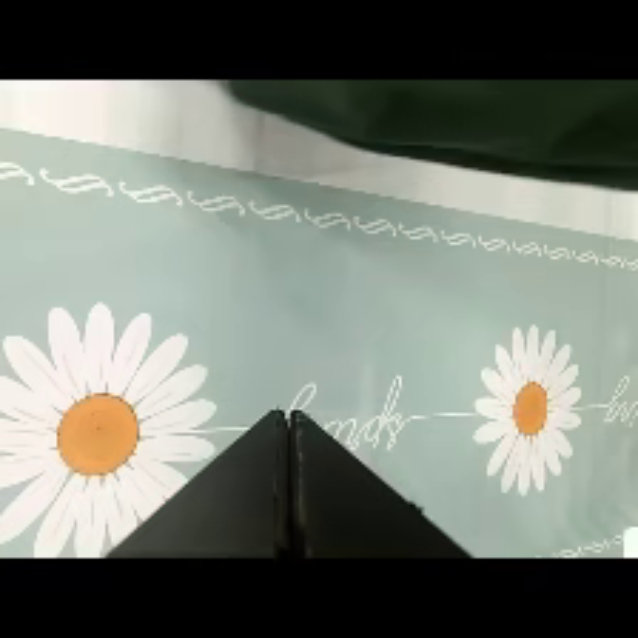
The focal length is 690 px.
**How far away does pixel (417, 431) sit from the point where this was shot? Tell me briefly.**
Looks like 42.8 centimetres.

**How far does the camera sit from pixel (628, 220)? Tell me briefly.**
I'd estimate 55.1 centimetres.

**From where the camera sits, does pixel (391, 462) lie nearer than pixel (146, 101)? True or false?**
False.

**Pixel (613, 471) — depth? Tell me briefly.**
55.4 centimetres from the camera.

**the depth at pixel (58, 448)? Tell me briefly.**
Depth: 30.5 centimetres.

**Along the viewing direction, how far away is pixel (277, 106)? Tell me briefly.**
Estimated at 35.1 centimetres.

